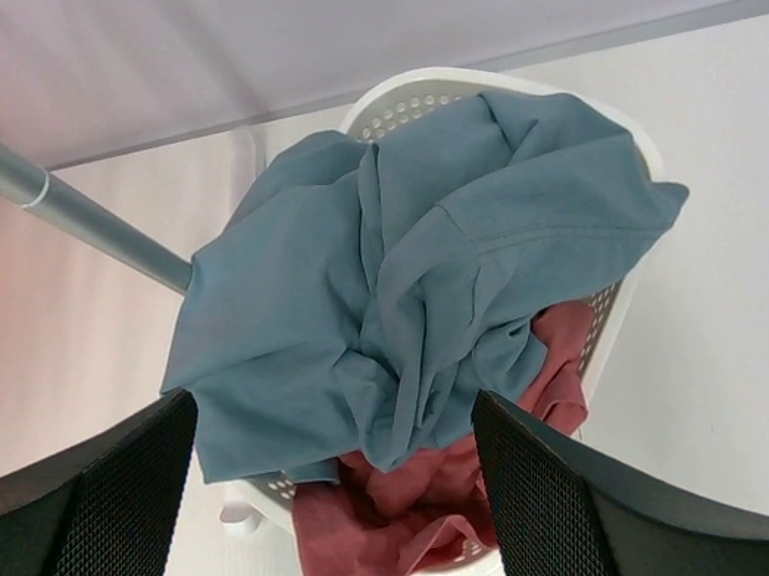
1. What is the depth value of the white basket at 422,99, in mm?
453 millimetres.
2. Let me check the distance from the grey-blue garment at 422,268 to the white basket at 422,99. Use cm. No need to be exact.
Just about 23 centimetres.
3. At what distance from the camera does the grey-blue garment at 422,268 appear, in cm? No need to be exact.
I'd say 29 centimetres.
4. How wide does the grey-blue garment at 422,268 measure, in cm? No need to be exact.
Somewhere near 22 centimetres.
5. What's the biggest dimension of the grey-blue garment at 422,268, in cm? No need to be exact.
33 centimetres.
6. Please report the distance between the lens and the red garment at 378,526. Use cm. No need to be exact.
Looks like 37 centimetres.
